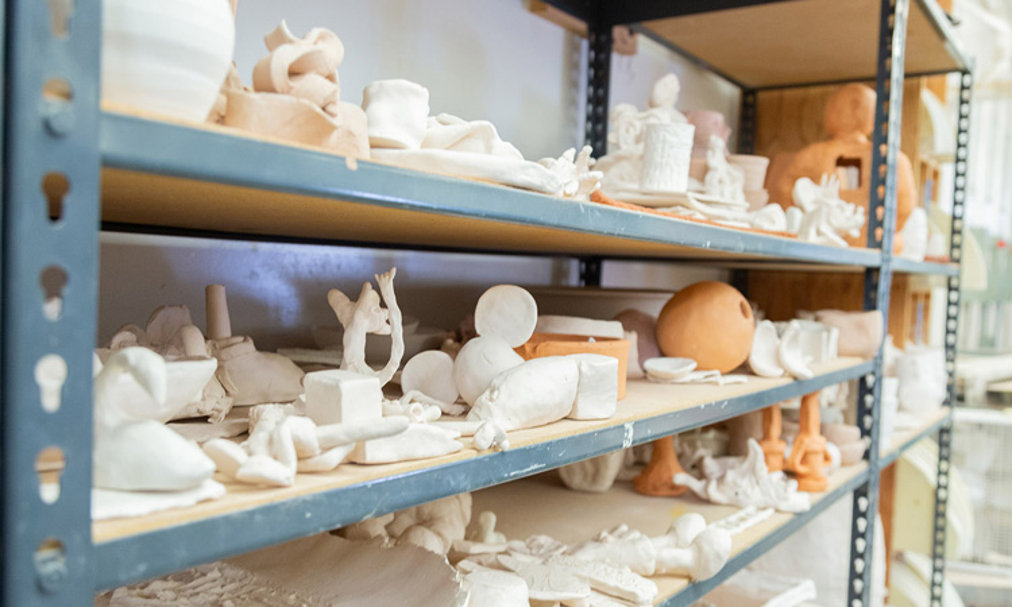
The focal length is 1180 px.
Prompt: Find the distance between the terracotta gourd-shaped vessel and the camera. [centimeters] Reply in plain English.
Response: The terracotta gourd-shaped vessel sits about 158 cm away.

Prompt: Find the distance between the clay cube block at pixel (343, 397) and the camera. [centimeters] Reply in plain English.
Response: The clay cube block at pixel (343, 397) sits about 98 cm away.

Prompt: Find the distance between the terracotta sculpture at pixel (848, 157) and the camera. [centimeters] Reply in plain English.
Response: The terracotta sculpture at pixel (848, 157) sits about 202 cm away.

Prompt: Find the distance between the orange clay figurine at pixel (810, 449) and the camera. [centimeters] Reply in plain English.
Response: The orange clay figurine at pixel (810, 449) sits about 178 cm away.

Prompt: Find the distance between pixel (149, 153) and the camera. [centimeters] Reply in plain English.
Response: Pixel (149, 153) sits about 83 cm away.

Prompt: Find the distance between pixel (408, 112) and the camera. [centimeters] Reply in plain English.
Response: Pixel (408, 112) sits about 108 cm away.

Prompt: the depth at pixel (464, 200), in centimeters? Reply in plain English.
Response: Depth: 100 cm.

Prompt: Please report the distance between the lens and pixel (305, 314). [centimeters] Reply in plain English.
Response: Roughly 149 cm.

